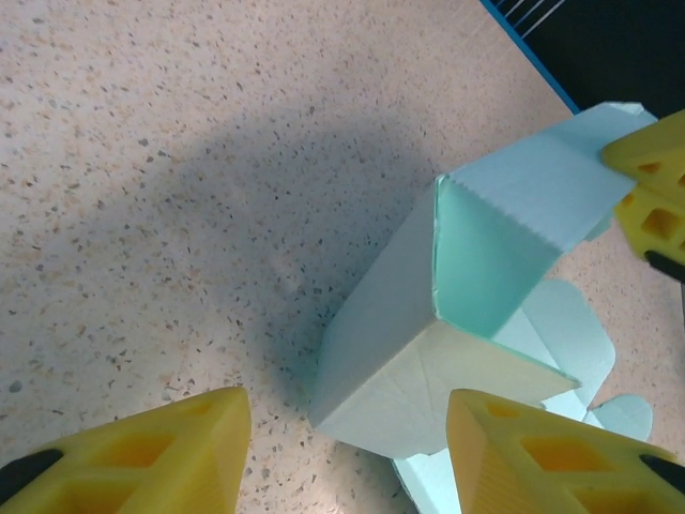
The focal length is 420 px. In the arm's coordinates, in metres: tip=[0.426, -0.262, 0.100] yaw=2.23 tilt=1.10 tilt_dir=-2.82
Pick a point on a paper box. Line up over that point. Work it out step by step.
Paper box: pixel (428, 353)
Where the gripper would land: (225, 444)
Error right in the image ≈ 0.027 m
Error up in the image ≈ 0.017 m
Image right, in the arm's axes = (cos(yaw), sin(yaw)) = (cos(2.23), sin(2.23)) = (-0.612, 0.790)
Image up, in the arm's axes = (-sin(yaw), cos(yaw)) = (-0.790, -0.612)
Move = error right × image right + error up × image up = 0.027 × (-0.612, 0.790) + 0.017 × (-0.790, -0.612) = (-0.030, 0.011) m
Goal = tip + move = (0.426, -0.262) + (-0.030, 0.011) = (0.396, -0.251) m
Distance to move = √((-0.030)² + 0.011²) = 0.032 m
Lined up before moving (within 0.02 m)? 0.032 ≥ 0.02, so no
